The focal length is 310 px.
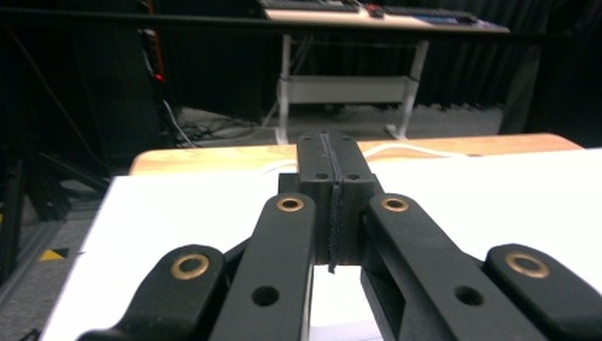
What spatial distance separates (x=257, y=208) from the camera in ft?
1.18

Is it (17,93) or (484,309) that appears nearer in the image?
(484,309)

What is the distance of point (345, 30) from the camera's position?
3.551 feet

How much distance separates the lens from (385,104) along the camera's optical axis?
8.200 ft

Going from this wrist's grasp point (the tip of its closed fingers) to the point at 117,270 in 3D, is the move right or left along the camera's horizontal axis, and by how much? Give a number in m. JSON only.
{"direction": "left", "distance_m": 0.175}

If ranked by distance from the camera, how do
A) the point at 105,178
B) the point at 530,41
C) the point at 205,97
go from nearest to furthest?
the point at 530,41 < the point at 105,178 < the point at 205,97

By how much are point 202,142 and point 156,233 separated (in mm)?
1730

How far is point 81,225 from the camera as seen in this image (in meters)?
1.28

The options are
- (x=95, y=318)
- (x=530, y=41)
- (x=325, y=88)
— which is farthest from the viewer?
(x=325, y=88)

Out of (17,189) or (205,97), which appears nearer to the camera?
(17,189)

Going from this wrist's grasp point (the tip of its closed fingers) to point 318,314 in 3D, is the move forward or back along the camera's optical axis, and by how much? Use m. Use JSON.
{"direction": "forward", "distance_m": 0.107}

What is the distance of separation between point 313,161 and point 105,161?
5.066ft

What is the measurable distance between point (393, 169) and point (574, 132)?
1291mm

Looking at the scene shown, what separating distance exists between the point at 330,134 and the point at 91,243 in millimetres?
289

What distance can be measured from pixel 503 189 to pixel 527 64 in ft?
4.55

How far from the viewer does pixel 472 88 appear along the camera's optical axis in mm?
2673

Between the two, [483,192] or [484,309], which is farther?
[483,192]

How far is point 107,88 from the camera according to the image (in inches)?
49.84

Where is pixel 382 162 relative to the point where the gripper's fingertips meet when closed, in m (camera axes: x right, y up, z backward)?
(0.113, 0.014, -0.355)

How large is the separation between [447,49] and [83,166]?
2586 mm

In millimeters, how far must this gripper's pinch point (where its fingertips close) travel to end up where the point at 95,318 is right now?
239

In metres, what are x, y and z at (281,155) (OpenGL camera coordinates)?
(-0.031, 0.024, -0.497)

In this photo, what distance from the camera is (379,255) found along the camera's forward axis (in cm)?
7.5

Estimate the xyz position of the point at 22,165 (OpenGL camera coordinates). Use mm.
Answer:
(-1013, 19, -1109)

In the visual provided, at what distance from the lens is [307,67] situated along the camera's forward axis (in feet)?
7.52

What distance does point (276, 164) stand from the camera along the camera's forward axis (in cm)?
43.5

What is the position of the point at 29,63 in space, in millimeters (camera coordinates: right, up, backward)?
(-909, 359, -1022)
